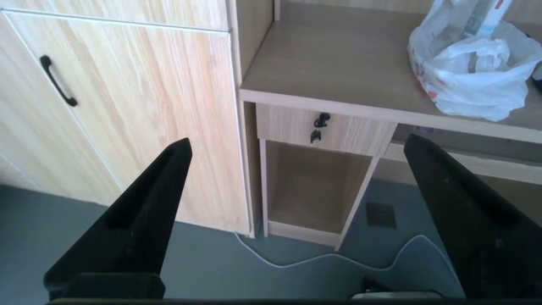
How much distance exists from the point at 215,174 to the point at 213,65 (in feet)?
1.094

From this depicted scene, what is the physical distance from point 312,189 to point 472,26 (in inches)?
27.08

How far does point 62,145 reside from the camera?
31.78 inches

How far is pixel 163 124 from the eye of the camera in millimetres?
661

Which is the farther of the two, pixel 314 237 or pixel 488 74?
pixel 314 237

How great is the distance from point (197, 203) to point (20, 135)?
548 millimetres

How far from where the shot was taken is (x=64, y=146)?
2.651ft

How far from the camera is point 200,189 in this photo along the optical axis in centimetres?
83.9

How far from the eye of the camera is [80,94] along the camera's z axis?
0.638 meters

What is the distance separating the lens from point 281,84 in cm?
56.5

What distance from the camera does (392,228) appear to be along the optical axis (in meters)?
1.089

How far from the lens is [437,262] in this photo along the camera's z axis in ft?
3.333

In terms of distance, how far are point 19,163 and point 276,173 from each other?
87.4 cm

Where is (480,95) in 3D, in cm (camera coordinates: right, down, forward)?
(36.3, -11.2, 47.7)

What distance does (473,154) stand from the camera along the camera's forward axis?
0.583m

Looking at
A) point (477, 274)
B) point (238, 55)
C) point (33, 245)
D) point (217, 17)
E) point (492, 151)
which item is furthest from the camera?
point (33, 245)

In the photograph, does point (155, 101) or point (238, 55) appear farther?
point (155, 101)

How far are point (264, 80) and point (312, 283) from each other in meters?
0.735

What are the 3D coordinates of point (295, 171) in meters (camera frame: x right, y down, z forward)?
(0.101, 0.049, 1.116)

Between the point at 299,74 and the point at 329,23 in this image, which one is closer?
the point at 299,74

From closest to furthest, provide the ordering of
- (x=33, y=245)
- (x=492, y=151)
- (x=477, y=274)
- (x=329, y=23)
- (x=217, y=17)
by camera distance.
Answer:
(x=477, y=274) < (x=217, y=17) < (x=492, y=151) < (x=329, y=23) < (x=33, y=245)

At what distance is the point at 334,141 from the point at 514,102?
0.321 meters

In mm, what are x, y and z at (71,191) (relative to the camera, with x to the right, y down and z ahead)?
(-735, 115, 1018)
